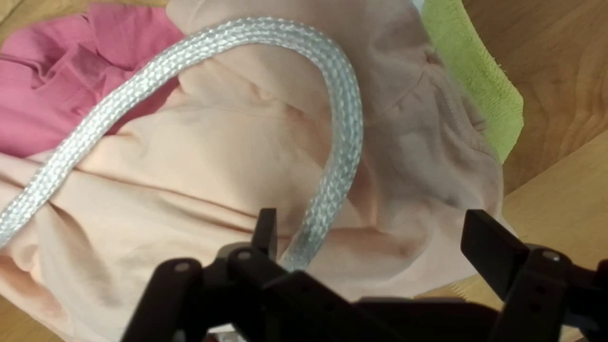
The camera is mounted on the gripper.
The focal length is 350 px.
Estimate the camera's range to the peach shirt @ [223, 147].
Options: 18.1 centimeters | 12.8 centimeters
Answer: 18.1 centimeters
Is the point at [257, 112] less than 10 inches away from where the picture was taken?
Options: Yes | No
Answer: Yes
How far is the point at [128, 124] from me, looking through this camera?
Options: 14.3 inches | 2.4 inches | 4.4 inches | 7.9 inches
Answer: 7.9 inches
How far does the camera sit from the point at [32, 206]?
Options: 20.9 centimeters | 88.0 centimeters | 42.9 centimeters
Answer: 20.9 centimeters
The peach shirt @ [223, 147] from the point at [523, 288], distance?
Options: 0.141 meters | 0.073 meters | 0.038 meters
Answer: 0.141 meters
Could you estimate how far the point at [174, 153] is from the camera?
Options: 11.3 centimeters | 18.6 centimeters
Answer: 18.6 centimeters
